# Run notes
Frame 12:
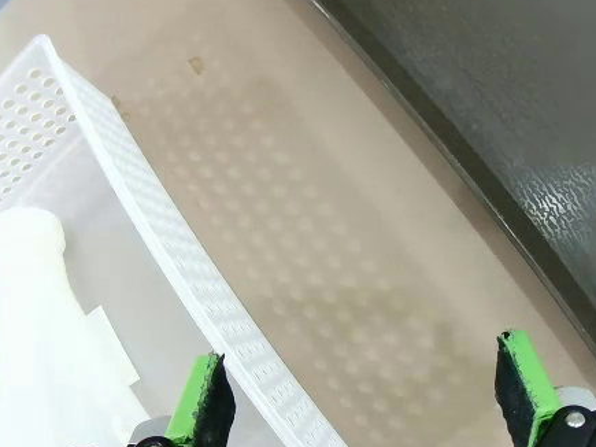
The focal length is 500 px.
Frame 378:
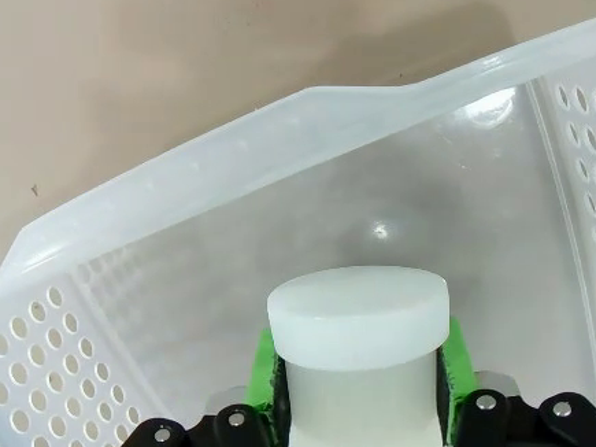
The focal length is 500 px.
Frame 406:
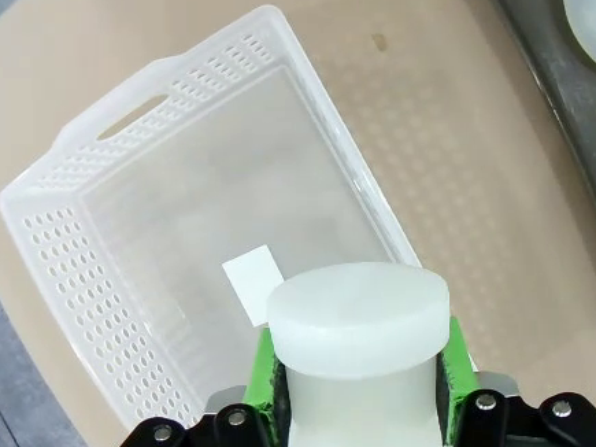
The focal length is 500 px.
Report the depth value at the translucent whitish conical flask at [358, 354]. 5 inches
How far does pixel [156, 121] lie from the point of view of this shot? 12 inches
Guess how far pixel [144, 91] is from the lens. 10 inches
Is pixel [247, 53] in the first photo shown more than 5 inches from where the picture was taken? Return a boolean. True
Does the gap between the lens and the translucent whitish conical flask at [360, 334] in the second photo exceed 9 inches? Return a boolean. False
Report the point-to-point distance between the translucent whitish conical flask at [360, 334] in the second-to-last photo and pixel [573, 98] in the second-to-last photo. 3 inches
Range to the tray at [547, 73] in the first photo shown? 9 inches
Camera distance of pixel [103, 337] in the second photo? 8 inches
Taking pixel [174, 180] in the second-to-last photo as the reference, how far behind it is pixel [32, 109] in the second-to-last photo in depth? 3 inches
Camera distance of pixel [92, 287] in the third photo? 13 inches
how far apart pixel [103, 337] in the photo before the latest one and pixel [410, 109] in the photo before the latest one 6 inches
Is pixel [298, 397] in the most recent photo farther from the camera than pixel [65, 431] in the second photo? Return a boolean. False
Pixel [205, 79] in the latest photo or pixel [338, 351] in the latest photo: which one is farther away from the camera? Pixel [205, 79] in the latest photo
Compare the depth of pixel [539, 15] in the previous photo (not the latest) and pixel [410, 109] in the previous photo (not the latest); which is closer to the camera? Pixel [410, 109] in the previous photo (not the latest)
